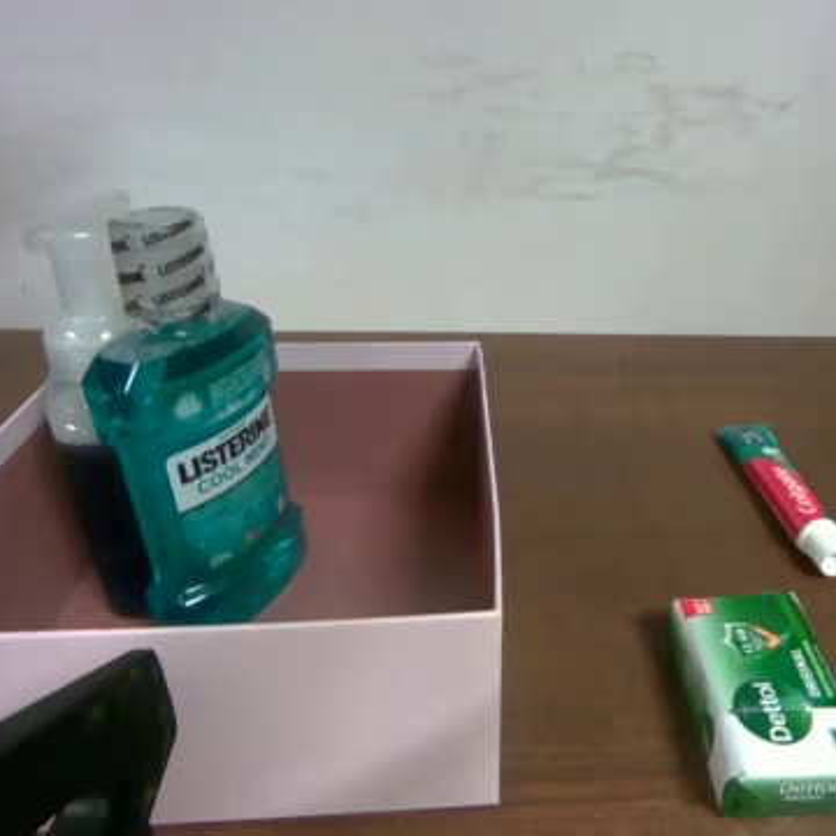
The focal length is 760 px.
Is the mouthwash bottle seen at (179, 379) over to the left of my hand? yes
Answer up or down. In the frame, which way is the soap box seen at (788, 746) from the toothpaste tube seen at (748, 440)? down
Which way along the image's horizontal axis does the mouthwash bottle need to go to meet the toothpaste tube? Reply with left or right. right
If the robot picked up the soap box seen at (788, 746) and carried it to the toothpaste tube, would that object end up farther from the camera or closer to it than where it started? farther
